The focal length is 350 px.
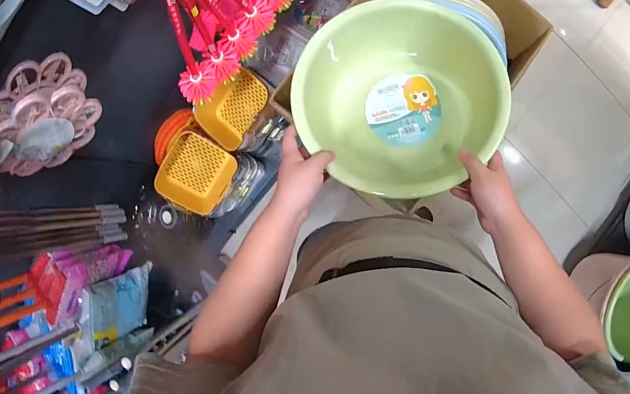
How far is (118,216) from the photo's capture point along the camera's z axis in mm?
1000

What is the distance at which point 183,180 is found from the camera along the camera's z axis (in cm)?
115.7

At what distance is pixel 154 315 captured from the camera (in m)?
1.346

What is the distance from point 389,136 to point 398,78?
4.58 inches

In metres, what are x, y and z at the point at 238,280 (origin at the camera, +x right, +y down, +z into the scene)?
(-0.093, 0.096, 0.400)

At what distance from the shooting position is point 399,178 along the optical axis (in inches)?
23.10

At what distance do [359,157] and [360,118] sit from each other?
73 millimetres

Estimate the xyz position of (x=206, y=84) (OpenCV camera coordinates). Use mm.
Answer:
(-261, -253, 758)

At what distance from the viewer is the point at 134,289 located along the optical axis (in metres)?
1.051

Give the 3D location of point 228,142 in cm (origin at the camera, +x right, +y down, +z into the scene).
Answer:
(-29.7, -18.0, 115.7)

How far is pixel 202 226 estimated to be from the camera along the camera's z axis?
130.3 centimetres

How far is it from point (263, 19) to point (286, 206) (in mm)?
543

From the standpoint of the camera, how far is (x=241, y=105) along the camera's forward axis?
44.79 inches

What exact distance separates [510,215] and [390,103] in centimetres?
31.4

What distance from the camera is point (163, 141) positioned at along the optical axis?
1.192m

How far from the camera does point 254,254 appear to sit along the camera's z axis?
1.360ft

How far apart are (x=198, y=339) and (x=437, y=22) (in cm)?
59.7
